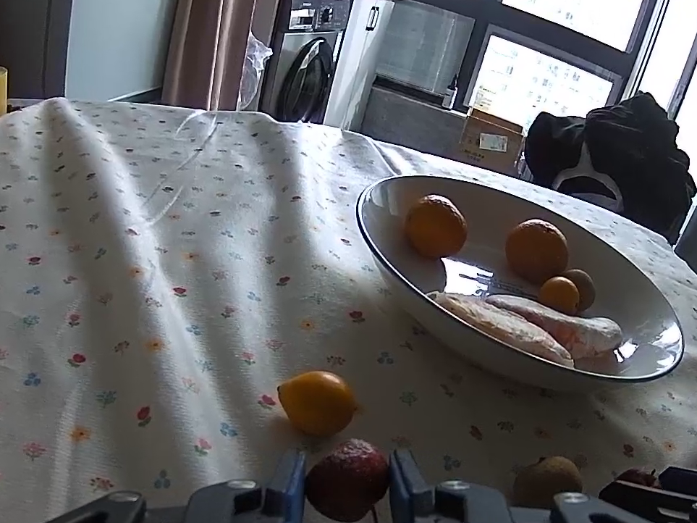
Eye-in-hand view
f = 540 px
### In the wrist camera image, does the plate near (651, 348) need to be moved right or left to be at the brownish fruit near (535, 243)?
left

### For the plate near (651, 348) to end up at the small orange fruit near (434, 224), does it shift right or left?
left

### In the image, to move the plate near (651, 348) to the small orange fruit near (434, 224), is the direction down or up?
up

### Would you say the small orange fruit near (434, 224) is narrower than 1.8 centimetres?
no

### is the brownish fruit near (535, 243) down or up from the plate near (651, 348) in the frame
up

